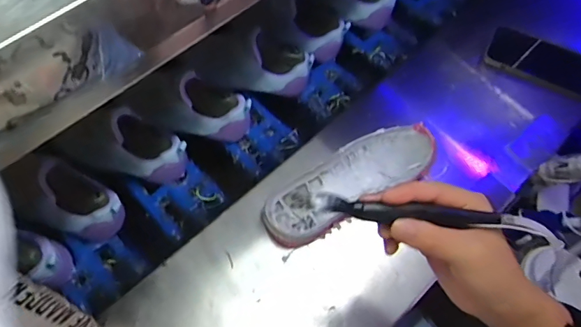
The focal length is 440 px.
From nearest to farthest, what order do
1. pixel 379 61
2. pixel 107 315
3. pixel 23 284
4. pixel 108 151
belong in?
pixel 23 284 < pixel 107 315 < pixel 108 151 < pixel 379 61

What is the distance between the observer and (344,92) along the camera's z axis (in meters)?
0.705

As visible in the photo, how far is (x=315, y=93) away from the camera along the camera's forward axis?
0.706 m

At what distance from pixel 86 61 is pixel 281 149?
33.4 centimetres

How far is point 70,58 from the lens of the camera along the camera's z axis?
670 millimetres

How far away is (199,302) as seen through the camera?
52.4 centimetres

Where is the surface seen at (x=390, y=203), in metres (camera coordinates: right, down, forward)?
(0.068, 0.028, 0.305)

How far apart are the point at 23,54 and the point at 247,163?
365 mm

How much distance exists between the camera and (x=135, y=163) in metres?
0.591

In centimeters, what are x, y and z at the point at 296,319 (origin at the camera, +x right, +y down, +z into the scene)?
(0.7, 18.1, 51.4)

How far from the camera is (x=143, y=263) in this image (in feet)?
1.929

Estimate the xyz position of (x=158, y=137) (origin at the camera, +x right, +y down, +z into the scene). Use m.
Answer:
(-0.176, -0.034, 0.594)

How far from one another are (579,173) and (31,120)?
78.8 cm

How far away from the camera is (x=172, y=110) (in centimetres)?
60.8

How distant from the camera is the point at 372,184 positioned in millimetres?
566

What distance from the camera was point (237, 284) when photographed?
1.744 ft

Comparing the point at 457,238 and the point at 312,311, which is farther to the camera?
the point at 312,311

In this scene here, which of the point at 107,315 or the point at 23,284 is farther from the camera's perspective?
the point at 107,315

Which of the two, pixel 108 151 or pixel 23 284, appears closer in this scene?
pixel 23 284

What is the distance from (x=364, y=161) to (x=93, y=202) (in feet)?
1.152

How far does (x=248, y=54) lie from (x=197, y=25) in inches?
6.07

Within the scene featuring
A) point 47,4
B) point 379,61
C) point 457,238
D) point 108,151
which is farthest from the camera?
point 379,61

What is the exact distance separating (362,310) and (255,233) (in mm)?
159
